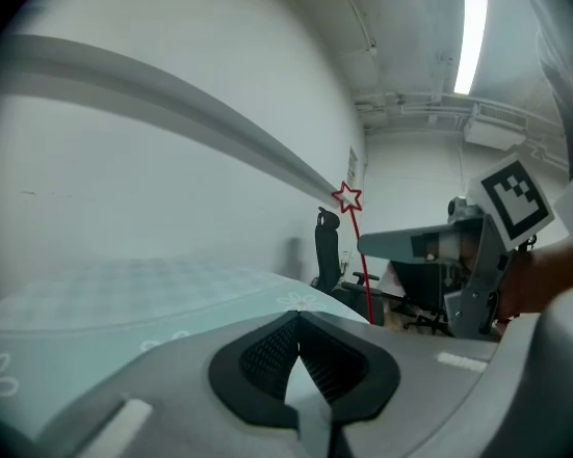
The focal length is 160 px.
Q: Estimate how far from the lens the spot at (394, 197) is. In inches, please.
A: Its depth is about 91.7 inches.
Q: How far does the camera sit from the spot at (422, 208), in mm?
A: I'd estimate 2035 millimeters.
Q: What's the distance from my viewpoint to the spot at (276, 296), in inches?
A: Roughly 19.9 inches.
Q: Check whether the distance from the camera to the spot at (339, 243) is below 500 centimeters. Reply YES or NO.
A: YES.
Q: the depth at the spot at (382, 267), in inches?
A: I'd say 93.4 inches.
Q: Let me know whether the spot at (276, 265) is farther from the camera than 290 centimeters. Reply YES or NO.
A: NO.
